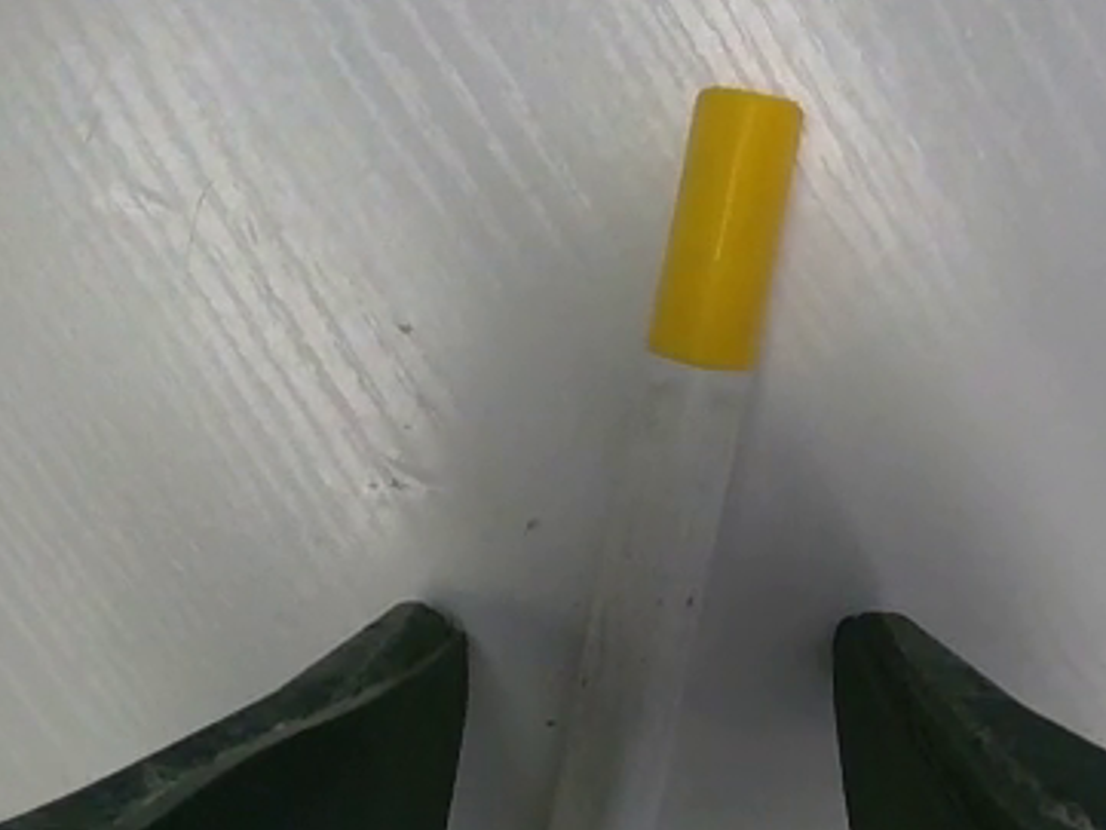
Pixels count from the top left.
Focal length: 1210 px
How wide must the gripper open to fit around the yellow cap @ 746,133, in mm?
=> 12 mm
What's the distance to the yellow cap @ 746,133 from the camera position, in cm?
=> 13.2 cm
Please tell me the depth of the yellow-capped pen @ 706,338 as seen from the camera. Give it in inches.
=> 5.3 in
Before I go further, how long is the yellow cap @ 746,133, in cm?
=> 3.1 cm
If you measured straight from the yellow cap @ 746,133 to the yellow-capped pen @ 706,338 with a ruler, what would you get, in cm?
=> 2.3 cm
